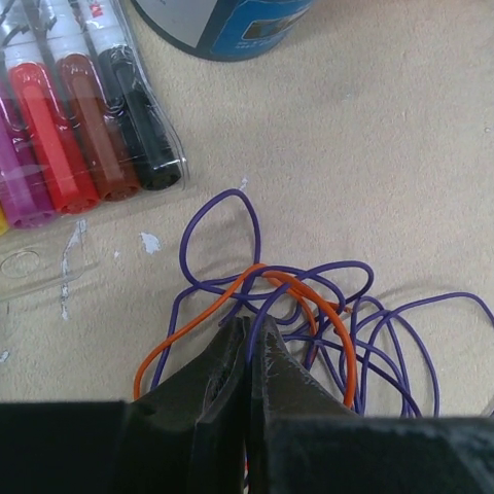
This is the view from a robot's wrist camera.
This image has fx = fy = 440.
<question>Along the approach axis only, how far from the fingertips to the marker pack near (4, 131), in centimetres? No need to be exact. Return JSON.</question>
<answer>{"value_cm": 2}</answer>
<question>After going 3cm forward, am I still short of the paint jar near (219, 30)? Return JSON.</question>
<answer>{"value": true}</answer>
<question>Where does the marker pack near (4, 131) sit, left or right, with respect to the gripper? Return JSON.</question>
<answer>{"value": "left"}</answer>
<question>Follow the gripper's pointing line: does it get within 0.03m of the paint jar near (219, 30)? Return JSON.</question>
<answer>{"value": false}</answer>
